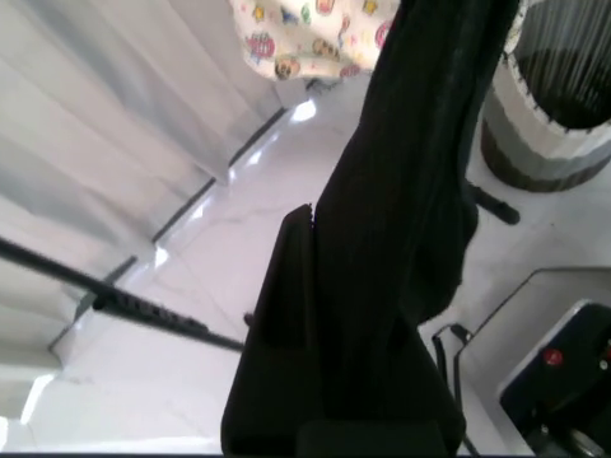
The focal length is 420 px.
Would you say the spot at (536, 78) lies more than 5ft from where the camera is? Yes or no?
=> No
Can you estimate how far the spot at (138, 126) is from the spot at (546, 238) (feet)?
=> Close to 4.0ft.
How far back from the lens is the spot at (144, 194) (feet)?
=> About 4.7ft from the camera.
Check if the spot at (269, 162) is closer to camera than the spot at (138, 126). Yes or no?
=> No
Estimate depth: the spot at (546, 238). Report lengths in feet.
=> Roughly 3.7ft.
